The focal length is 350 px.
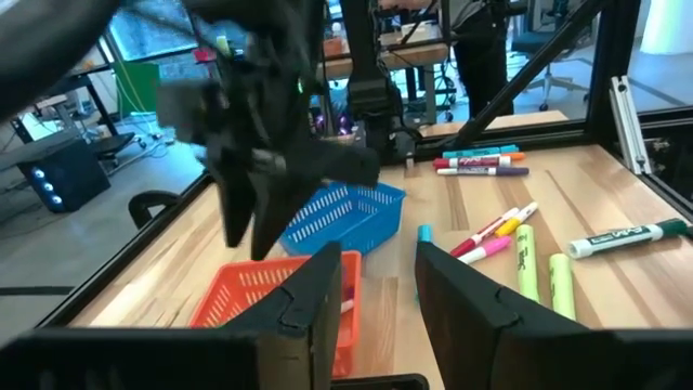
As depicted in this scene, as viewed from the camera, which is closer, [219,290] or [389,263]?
[219,290]

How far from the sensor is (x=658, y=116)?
56.3 centimetres

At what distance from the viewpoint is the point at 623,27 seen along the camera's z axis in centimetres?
48.2

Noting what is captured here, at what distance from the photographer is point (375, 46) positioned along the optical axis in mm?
531

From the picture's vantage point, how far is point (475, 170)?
1.832 ft

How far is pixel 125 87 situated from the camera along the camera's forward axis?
4375mm

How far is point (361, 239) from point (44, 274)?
2.64m

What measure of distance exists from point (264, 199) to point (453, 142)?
45.0cm

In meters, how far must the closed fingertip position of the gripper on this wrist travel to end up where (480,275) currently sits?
0.04

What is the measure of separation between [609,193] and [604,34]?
233 millimetres

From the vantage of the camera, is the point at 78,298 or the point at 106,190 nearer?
the point at 78,298

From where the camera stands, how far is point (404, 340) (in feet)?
1.05

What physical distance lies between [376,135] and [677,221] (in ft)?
1.38

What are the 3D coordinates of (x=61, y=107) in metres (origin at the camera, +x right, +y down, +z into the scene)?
(-3.097, -0.978, 3.736)

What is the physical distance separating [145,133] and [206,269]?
4.51 meters

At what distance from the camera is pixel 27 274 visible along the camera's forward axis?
7.271 feet

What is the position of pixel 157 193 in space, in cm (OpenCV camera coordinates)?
(-34.5, -0.9, 62.9)

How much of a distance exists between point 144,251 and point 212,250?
0.406 ft

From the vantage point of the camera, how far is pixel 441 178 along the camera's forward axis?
0.57 meters

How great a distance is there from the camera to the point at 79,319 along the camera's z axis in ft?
1.41

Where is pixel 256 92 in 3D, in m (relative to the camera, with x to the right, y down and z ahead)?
(-0.060, -0.069, 0.227)

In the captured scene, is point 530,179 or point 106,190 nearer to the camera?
point 530,179

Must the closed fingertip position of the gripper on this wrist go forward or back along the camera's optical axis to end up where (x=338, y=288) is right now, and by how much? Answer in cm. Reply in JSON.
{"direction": "back", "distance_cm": 2.1}

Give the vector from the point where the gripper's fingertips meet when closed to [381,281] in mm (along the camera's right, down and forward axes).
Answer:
(27, 73, 282)

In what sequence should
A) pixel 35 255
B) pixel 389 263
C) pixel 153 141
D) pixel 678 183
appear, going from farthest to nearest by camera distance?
1. pixel 153 141
2. pixel 35 255
3. pixel 678 183
4. pixel 389 263

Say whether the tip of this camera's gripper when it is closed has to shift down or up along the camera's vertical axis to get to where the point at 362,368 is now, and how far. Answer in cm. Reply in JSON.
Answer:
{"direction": "down", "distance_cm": 12.8}

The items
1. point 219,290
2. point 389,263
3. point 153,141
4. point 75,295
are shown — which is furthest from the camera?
point 153,141
